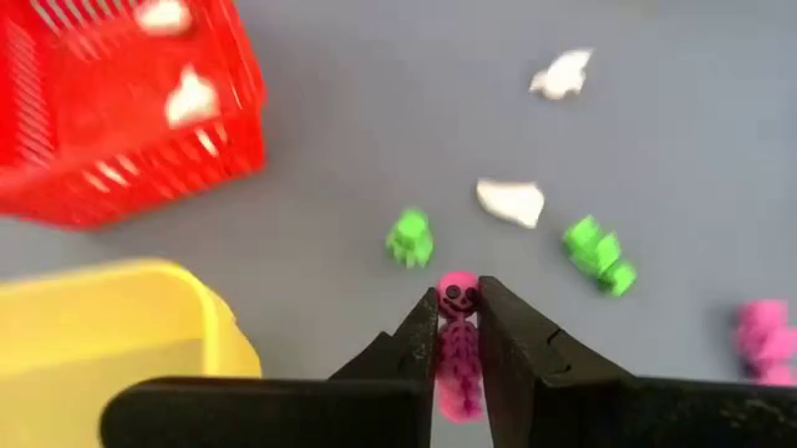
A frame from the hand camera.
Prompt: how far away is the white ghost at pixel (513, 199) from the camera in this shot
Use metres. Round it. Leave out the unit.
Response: 0.19

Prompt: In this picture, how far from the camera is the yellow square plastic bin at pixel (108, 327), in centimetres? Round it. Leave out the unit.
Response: 14

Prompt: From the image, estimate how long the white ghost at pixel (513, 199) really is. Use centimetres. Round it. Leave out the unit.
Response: 3

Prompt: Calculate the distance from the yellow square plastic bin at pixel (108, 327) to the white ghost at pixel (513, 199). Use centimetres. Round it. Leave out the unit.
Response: 17

